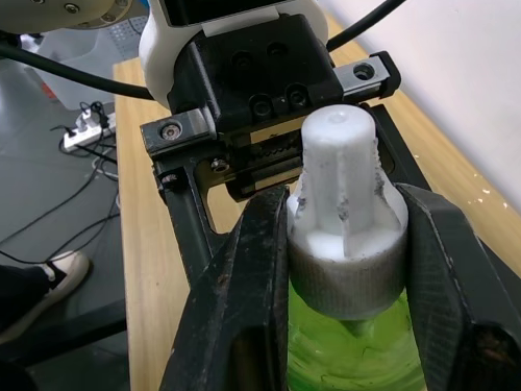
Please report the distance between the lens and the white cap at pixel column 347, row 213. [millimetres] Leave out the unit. 76
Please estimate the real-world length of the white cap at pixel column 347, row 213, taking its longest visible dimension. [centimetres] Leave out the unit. 4.3
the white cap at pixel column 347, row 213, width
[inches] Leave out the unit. 1.0
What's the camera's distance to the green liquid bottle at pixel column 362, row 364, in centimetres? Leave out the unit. 9.7
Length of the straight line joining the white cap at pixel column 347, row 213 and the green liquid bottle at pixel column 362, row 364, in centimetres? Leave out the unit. 4.4
